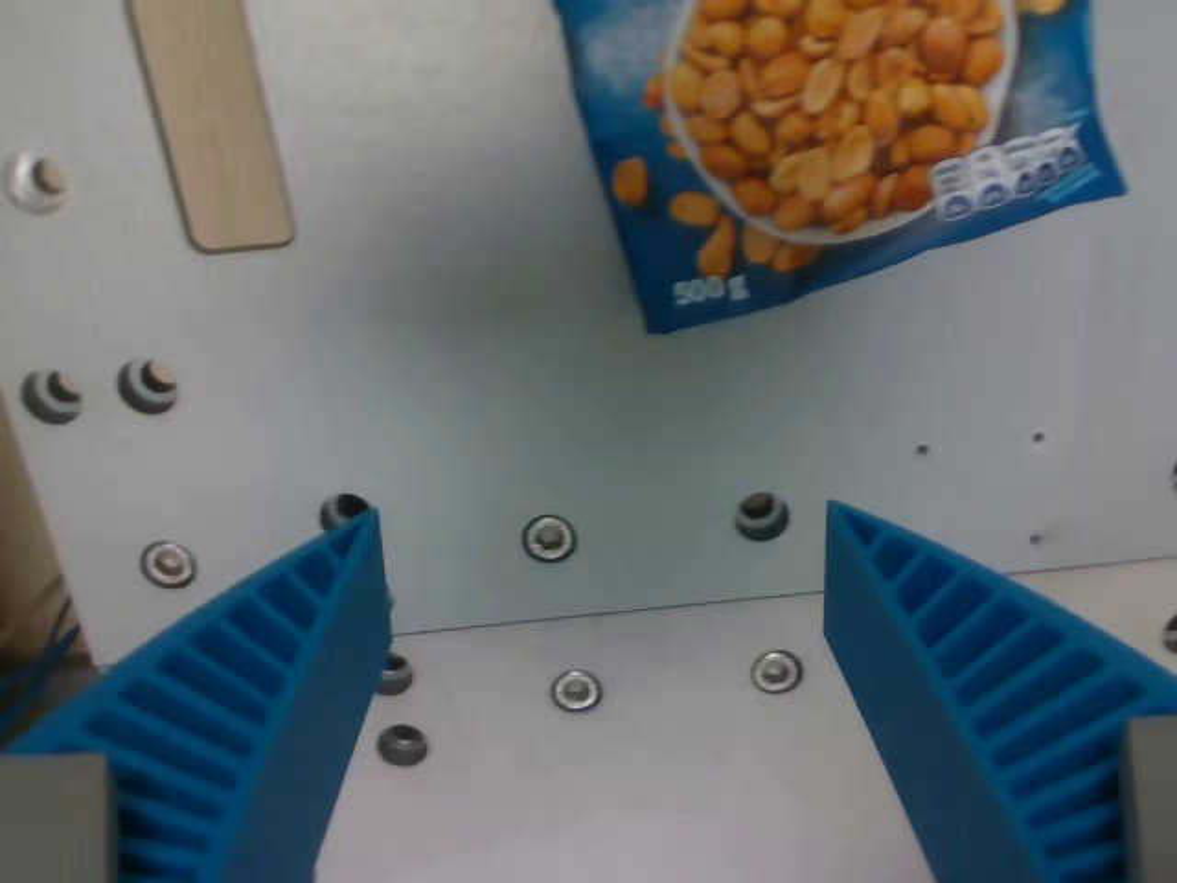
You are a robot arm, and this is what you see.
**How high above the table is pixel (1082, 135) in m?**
about 0.019 m

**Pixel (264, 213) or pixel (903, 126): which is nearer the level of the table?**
pixel (264, 213)

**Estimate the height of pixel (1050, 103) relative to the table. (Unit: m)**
about 0.023 m

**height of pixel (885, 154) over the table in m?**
about 0.025 m

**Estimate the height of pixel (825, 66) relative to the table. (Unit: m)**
about 0.030 m

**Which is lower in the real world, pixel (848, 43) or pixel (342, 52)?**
pixel (342, 52)

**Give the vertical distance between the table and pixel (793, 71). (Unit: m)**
about 0.030 m

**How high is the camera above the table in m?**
about 0.326 m

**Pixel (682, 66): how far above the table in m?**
about 0.027 m

